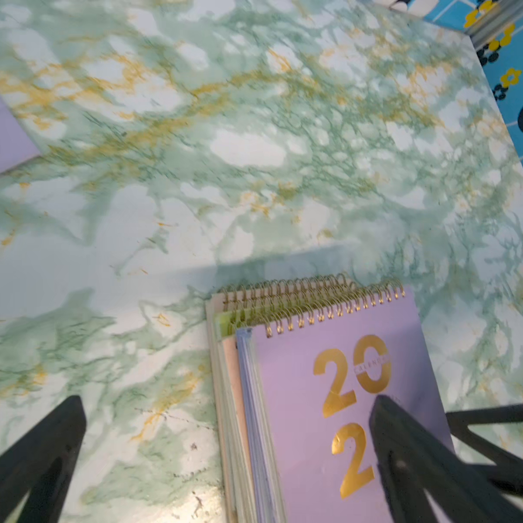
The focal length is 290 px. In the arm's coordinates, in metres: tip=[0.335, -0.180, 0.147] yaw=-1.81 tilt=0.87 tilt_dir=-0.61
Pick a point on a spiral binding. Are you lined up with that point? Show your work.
Spiral binding: at (264, 307)
Spot straight below the gripper: (149, 377)
Error right in the image: about 0.083 m
Error up in the image: about 0.047 m
Image right, in the arm's axes = (cos(yaw), sin(yaw)) = (cos(-1.81), sin(-1.81)) = (-0.237, -0.972)
Image up, in the arm's axes = (-sin(yaw), cos(yaw)) = (0.972, -0.237)
Move = error right * image right + error up * image up = 0.083 * (-0.237, -0.972) + 0.047 * (0.972, -0.237) = (0.026, -0.092) m
Target = tip + move = (0.335, -0.180) + (0.026, -0.092) = (0.361, -0.272) m
Length of the move = sqrt(0.026^2 + (-0.092)^2) = 0.096 m
Lined up (within 0.02 m)? 0.096 >= 0.02, so no
